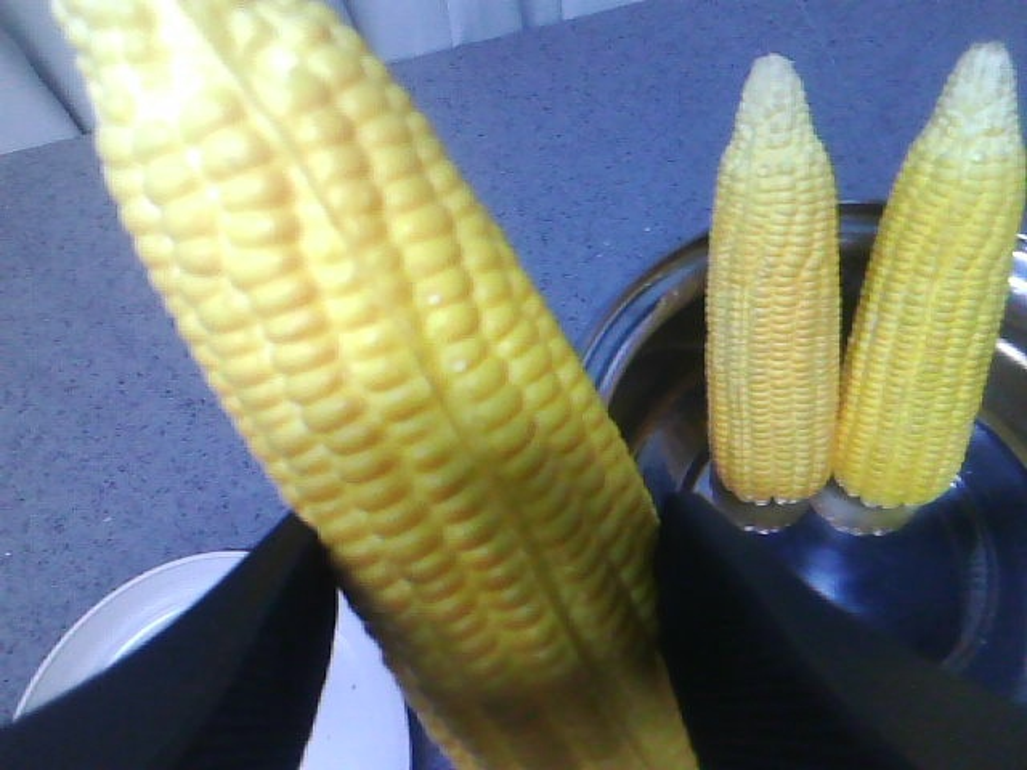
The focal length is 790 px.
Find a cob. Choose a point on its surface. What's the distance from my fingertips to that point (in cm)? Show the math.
Where the fingertips would meet: pixel (501, 548), depth: about 12.0 cm
Cob: pixel (936, 289), depth: about 29.3 cm
Forward = object depth - fingertip depth = 29.3 - 12.0 = 17.3 cm
Right of the fingertips: about 15.9 cm
Down from the fingertips: about -5.2 cm
Distance = sqrt(forward^2 + right^2 + down^2) = sqrt(17.3^2 + 15.9^2 + (-5.2)^2) = 24.1 cm
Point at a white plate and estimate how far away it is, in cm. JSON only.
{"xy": [361, 730], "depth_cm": 37.7}
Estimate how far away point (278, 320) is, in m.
0.085
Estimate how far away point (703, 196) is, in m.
0.512
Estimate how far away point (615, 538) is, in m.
0.106
